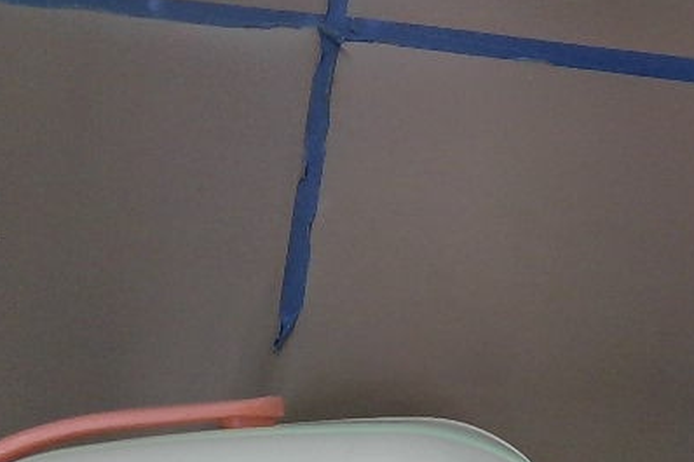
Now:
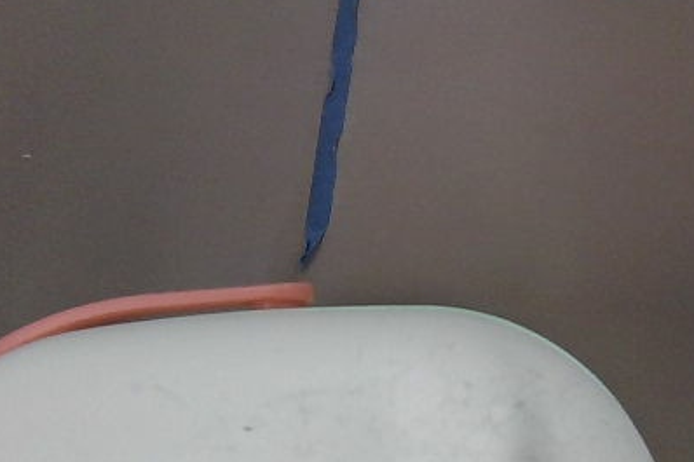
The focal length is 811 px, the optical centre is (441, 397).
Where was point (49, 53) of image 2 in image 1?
[20, 136]
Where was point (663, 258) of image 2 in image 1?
[636, 340]
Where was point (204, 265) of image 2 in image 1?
[176, 348]
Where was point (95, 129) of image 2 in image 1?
[65, 212]
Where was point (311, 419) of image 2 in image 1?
out of view
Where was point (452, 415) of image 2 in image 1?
out of view
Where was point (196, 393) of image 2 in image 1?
out of view
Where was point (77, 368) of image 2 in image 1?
out of view
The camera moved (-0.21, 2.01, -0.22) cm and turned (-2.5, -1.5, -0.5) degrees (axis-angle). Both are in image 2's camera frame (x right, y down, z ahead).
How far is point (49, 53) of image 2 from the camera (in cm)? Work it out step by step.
Same point in image 1: (20, 136)
Lens distortion: small
With the camera's turn undone = (20, 136) rotated by (2.5, 1.5, 0.5) degrees = (43, 97)
Parallax in y = 97 − 53 = 44 px
Pixels from centre = 97 − 397 = -300 px
Depth = (focal length × move down − pixels from centre × move ahead) / parallax = (811 × 2.01 − (-300) × (-0.22)) / 44 = (1630.11 − 66) / 44 = 1564.11 / 44 = 35.5 cm
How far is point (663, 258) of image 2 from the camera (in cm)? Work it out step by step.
Same point in image 1: (636, 340)
Lens distortion: small
With the camera's turn undone = (636, 340) rotated by (2.5, 1.5, 0.5) degrees = (660, 306)
Parallax in y = 306 − 258 = 48 px
Pixels from centre = 306 − 397 = -91 px
Depth = (focal length × move down − pixels from centre × move ahead) / parallax = (811 × 2.01 − (-91) × (-0.22)) / 48 = (1630.11 − 20.02) / 48 = 1610.09 / 48 = 33.5 cm
